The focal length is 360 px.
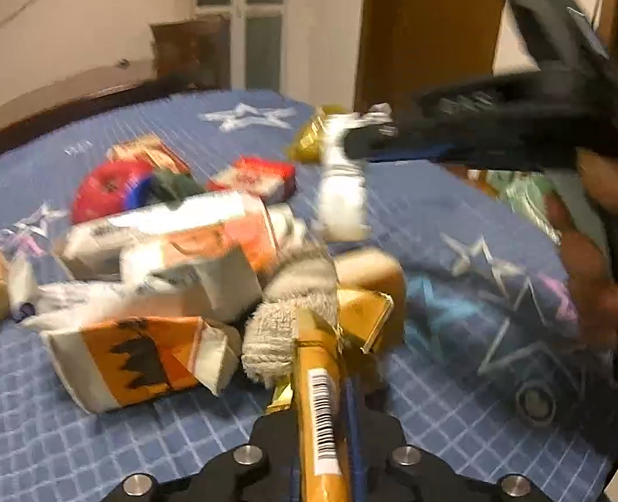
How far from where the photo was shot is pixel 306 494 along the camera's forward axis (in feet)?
0.204

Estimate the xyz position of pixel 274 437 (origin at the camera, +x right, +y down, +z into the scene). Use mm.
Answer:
(-9, 46, 81)

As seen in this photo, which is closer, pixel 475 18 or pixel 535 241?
pixel 535 241

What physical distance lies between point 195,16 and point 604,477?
238.5 centimetres

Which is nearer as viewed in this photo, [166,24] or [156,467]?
[156,467]

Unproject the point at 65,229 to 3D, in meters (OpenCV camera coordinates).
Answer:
(-0.217, -0.026, 0.266)

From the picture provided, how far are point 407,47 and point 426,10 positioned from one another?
263 millimetres

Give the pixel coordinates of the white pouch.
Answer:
[342,194]

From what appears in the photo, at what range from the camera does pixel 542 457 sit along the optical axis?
126 mm

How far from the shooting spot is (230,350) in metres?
0.147

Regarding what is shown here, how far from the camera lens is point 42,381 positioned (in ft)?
0.490

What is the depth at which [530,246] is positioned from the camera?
271 millimetres

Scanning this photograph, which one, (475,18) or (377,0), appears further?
(377,0)

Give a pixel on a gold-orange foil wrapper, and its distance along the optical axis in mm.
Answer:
(325,457), 70 mm

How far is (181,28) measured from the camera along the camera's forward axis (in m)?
1.600

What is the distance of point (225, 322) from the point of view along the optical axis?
15.4cm

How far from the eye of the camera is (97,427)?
5.29 inches

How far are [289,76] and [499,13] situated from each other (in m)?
1.530

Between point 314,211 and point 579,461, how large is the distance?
0.845ft
